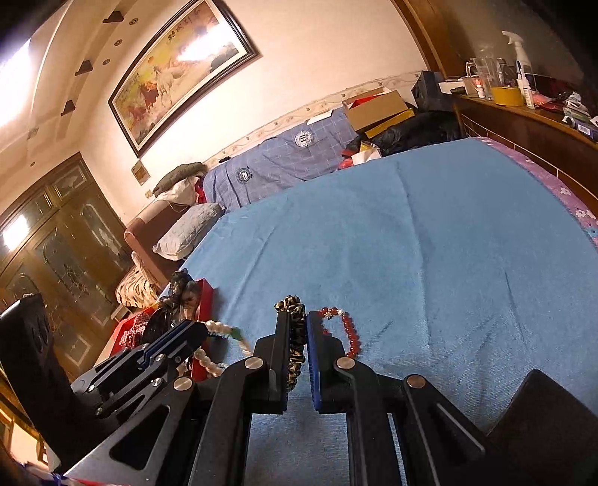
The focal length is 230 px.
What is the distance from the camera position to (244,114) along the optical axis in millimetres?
1647

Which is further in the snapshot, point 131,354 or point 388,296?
point 388,296

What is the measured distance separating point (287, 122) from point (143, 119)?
5.573 ft

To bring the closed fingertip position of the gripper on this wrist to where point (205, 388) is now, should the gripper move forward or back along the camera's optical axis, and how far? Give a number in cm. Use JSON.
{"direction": "back", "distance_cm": 6.2}

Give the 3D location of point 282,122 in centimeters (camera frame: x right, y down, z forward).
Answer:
(-10.0, -109.6, 162.6)

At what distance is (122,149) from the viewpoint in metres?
2.10

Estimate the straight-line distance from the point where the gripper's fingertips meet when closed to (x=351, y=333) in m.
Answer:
0.11

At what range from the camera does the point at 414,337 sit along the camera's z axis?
0.590 ft

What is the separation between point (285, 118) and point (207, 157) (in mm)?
896

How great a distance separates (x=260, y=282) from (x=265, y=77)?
5.896 feet

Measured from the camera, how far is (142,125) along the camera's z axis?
1.83 metres

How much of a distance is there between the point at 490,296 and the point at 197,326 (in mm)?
268

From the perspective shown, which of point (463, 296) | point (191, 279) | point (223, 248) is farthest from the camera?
point (223, 248)

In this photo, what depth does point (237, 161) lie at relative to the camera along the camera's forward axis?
5.818 ft

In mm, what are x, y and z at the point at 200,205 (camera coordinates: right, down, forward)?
(-857, -478, 1909)

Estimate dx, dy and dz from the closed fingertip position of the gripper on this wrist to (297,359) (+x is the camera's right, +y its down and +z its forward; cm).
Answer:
(0.0, 2.0, -0.9)

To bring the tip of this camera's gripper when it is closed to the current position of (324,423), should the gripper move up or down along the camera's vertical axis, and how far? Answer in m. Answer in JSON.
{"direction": "down", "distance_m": 0.105}

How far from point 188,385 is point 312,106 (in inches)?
73.55

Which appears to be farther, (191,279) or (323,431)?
(191,279)

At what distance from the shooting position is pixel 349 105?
1286 mm

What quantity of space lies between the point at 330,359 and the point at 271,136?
6.454 ft

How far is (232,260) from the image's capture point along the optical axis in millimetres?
469

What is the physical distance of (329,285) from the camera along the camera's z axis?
0.29m

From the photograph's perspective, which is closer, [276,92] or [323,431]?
[323,431]

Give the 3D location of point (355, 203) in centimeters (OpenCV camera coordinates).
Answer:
(11.4, -10.1, 41.2)

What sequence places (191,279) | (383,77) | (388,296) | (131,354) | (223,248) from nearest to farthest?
(131,354)
(388,296)
(191,279)
(223,248)
(383,77)

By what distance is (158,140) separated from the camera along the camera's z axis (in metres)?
1.95
